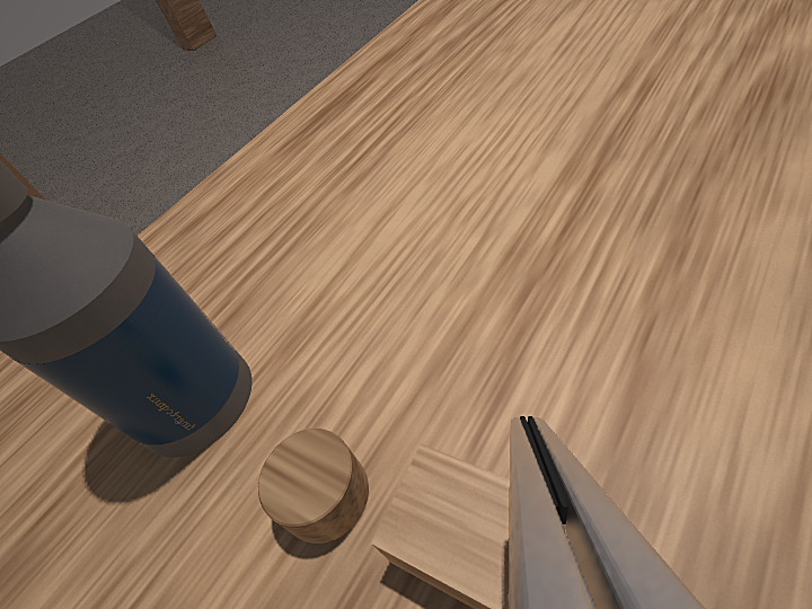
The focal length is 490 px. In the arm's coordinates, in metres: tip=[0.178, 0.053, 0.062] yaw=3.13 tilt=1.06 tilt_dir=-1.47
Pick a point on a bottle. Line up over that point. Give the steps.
Bottle: at (113, 326)
Where the gripper would land, going straight down: (532, 498)
Offset right in the picture ≈ -0.145 m
Offset up in the picture ≈ 0.053 m
Picture right, in the arm's axes = (cos(yaw), sin(yaw)) = (cos(3.13), sin(3.13)) = (-1.000, 0.012)
Picture up, in the arm's axes = (-sin(yaw), cos(yaw)) = (-0.012, -1.000)
Move = offset right × picture right + offset up × picture up = -0.145 × (-1.000, 0.012) + 0.053 × (-0.012, -1.000) = (0.144, -0.055) m
Target = tip + move = (0.178, 0.053) + (0.144, -0.055) = (0.322, -0.002) m
Length of the move = √(0.144² + (-0.055)²) = 0.154 m
Already lined up (within 0.02 m)? 0.154 ≥ 0.02, so no
